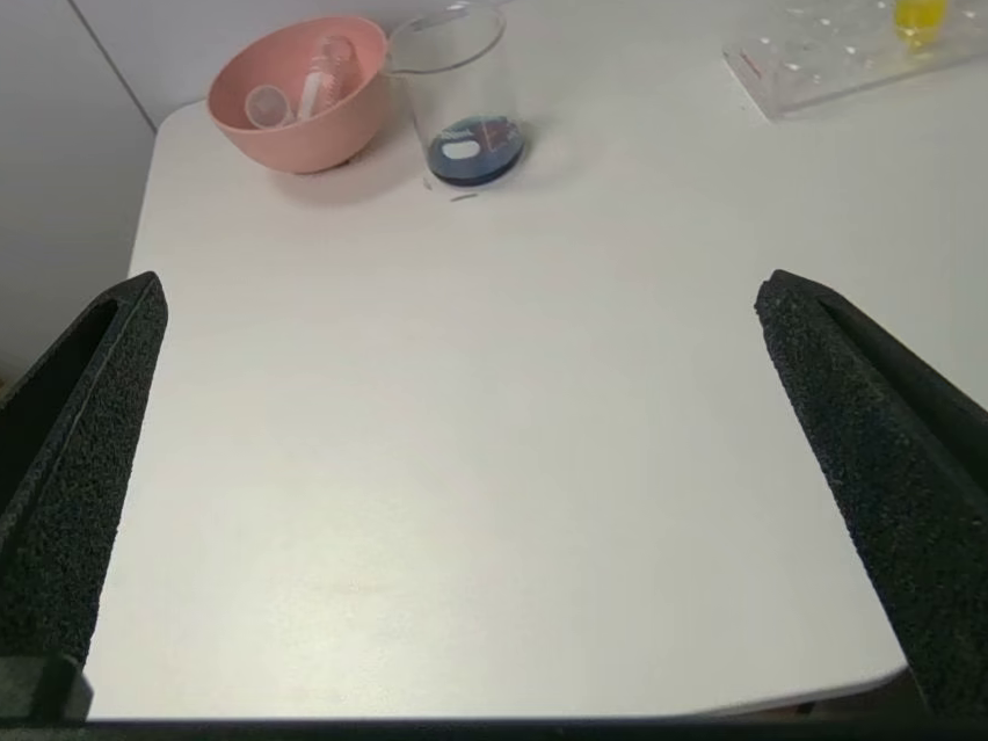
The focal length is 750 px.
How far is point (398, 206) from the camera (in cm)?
55.5
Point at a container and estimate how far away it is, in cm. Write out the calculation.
Location: (459, 92)
Edge pixels: (439, 11), (474, 185)
Apparent size = √((474 - 439)² + (185 - 11)²) = 177 px
Physical size ≈ 13.2 cm
Distance = focal length × physical size / apparent size = 750 × 13.2 / 177 = 55.9 cm
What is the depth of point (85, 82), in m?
0.71
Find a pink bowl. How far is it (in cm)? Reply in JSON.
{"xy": [305, 137], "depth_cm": 54.2}
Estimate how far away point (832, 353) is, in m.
0.10
